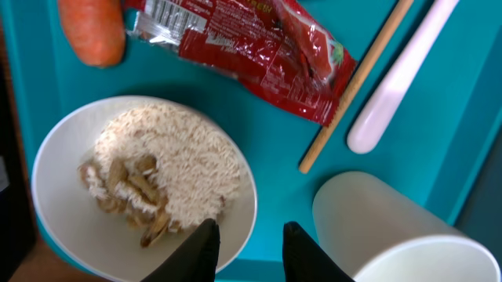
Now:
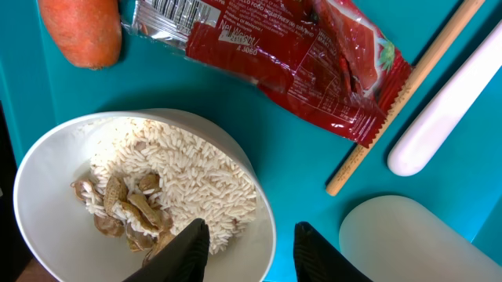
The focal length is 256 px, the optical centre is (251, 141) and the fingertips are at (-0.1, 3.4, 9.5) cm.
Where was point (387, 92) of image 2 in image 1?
[339, 83]
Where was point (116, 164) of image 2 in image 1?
[118, 151]
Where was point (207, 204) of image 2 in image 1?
[198, 182]
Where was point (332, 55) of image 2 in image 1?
[295, 53]
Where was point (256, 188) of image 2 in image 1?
[240, 167]
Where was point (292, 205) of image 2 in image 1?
[272, 185]
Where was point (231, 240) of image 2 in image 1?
[219, 215]
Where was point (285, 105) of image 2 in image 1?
[261, 95]
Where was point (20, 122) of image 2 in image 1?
[31, 114]
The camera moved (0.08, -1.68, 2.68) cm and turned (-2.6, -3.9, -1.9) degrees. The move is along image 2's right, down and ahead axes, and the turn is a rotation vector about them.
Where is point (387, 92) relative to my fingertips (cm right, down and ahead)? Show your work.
Same point in image 1: (339, 83)
Lens distortion: small
Corrected for the turn = (339, 83) rotated by (2.6, 3.9, 1.9) degrees = (362, 72)
Shift in x = 362 - 387 = -25 px
Pixels from centre = 362 - 251 = 111 px
Depth = (focal length × move right - pixels from centre × move ahead) / shift = (256 × 0.08 - 111 × 2.68) / (-25) = (20.48 - 297.48) / (-25) = -277 / (-25) = 11.1 cm
Right of the camera = (x - centre x) × depth / focal length = (387 - 251) × 11.1 / 256 = 5.9 cm
Down from the camera = (y - centre y) × depth / focal length = (92 - 141) × 11.1 / 256 = -2.1 cm
Offset = (right, down, depth) - fingertips = (5.9, -2.1, 11.1) - (-0.1, 3.4, 9.5) = (6.0, -5.5, 1.6) cm
Is that point where the fingertips would close? no
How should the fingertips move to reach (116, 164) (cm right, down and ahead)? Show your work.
Same point in image 1: (118, 151)
Lens distortion: small
Corrected for the turn = (118, 151) rotated by (2.6, 3.9, 1.9) degrees = (139, 135)
Shift in y = 135 - 164 = -29 px
Pixels from centre = 135 - 141 = -6 px
Depth = (focal length × move down - pixels from centre × move ahead) / shift = (256 × (-1.68) - (-6) × 2.68) / (-29) = (-430.08 - (-16.08)) / (-29) = -414 / (-29) = 14.3 cm
Right of the camera = (x - centre x) × depth / focal length = (116 - 251) × 14.3 / 256 = -7.5 cm
Down from the camera = (y - centre y) × depth / focal length = (164 - 141) × 14.3 / 256 = 1.3 cm
Offset = (right, down, depth) - fingertips = (-7.5, 1.3, 14.3) - (-0.1, 3.4, 9.5) = (-7.4, -2.1, 4.8) cm
Is that point where the fingertips would close? no
